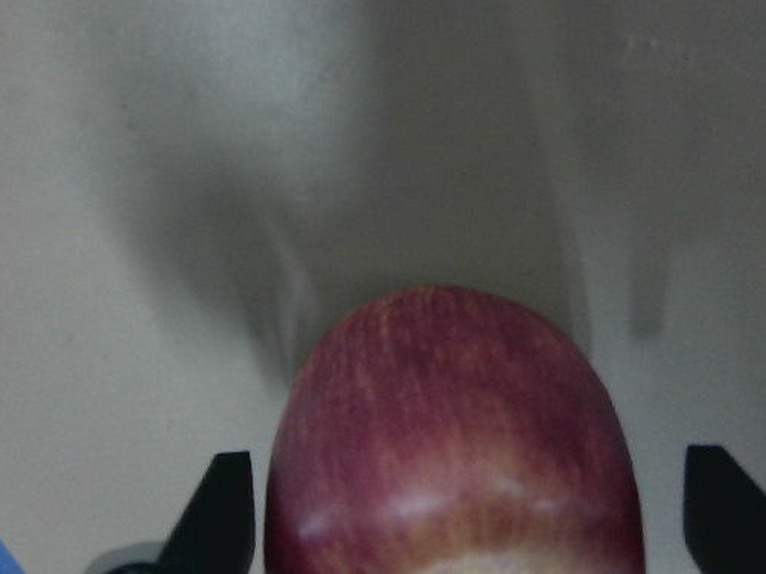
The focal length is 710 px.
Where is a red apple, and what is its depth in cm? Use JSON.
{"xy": [451, 443], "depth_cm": 11.7}
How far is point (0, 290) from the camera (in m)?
0.159
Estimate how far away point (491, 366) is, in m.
0.128
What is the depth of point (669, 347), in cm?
16.6
